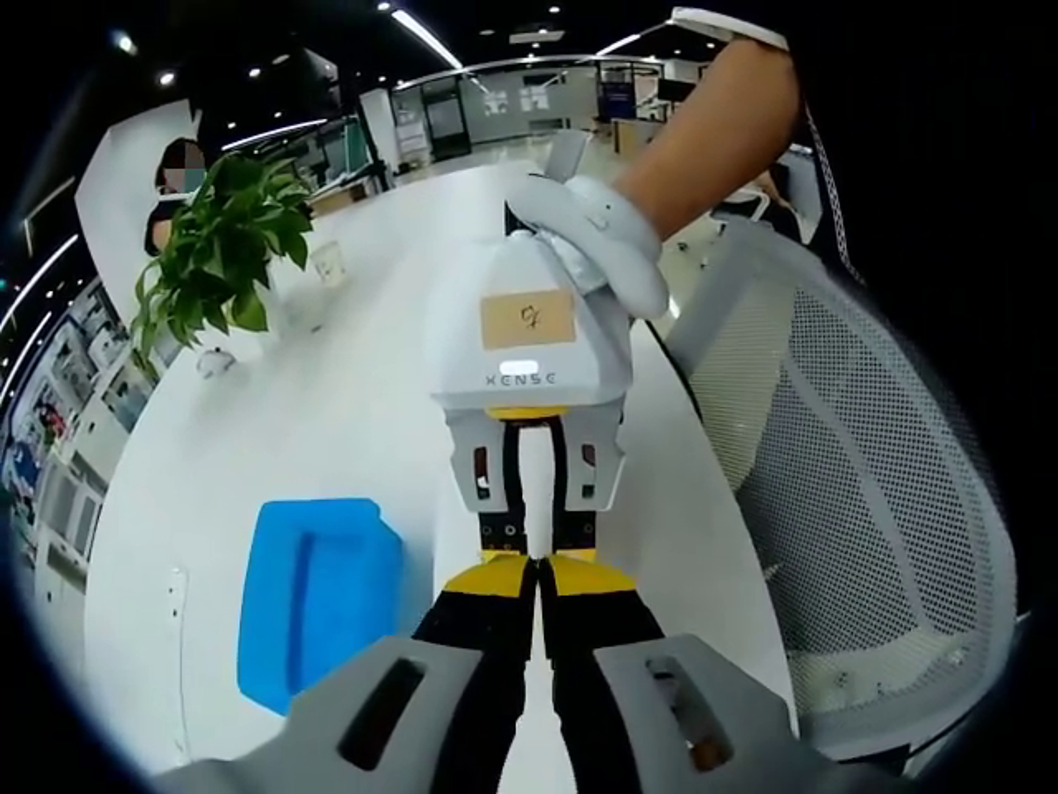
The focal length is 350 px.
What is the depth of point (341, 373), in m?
0.394
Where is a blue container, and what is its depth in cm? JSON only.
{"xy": [324, 569], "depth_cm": 22.2}
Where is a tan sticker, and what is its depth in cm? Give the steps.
Position in the image: (523, 318)
Edges: (481, 323), (573, 314)
Size in the image = √((573 − 481)² + (323 − 314)²) = 92 px
Real size ≈ 2.5 cm
Distance = focal length × real size / size in the image = 350 × 2.5 / 92 = 9.5 cm
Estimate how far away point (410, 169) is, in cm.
485.8
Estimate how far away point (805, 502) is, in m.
0.208
